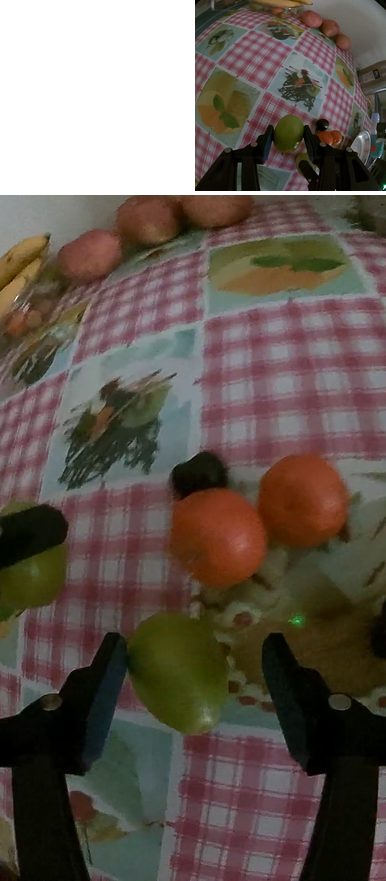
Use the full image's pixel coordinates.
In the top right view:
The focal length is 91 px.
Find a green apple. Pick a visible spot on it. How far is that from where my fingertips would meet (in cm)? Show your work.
Where the fingertips would meet: at (287, 126), depth ≈ 13.1 cm
Green apple: at (288, 133), depth ≈ 9.9 cm
Forward = object depth - fingertip depth = 9.9 - 13.1 = -3.2 cm
Right of the fingertips ≈ 0.2 cm
Down from the fingertips ≈ -0.1 cm
Straight-line distance = √(forward² + right² + down²) = √((-3.2)² + 0.2² + (-0.1)²) = 3.2 cm
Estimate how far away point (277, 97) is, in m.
0.163
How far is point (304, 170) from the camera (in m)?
0.112
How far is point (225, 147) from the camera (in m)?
0.117
